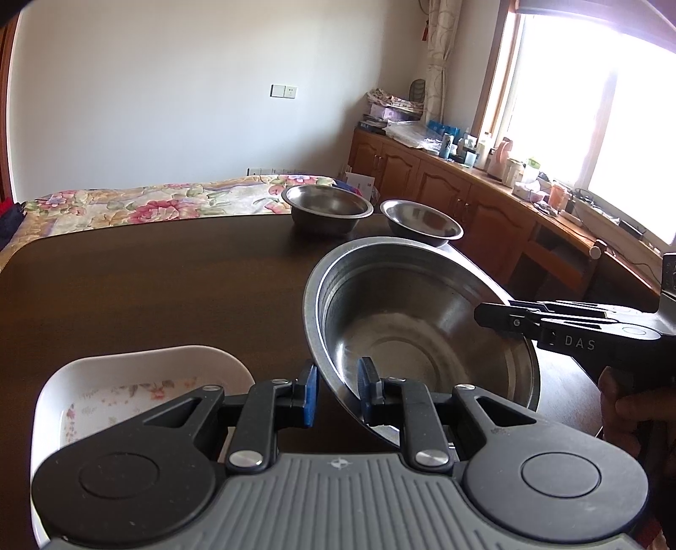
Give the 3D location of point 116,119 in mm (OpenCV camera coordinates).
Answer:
(-1302, -1013, 1240)

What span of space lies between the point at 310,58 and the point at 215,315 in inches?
78.37

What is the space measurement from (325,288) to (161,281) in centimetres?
18.6

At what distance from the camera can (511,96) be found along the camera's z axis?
1.395 m

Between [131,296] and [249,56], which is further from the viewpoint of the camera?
[249,56]

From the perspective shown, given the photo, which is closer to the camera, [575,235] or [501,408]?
[501,408]

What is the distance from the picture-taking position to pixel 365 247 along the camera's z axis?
214 mm

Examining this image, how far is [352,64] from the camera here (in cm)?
167.8

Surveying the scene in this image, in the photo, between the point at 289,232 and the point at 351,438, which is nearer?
the point at 351,438

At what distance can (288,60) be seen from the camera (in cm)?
151.0

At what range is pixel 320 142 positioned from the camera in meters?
1.960

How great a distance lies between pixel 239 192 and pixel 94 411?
1.146 metres

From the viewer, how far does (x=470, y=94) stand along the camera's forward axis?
151.3cm

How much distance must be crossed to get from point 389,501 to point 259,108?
2054mm

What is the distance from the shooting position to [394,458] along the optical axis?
0.061m

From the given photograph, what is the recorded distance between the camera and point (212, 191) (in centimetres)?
113.5

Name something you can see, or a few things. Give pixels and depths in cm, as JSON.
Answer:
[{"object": "large steel bowl", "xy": [406, 321], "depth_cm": 22.9}, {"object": "white floral dish", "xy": [126, 381], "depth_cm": 16.5}]

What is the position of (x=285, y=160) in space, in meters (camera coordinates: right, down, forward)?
(-0.389, -0.901, 1.932)
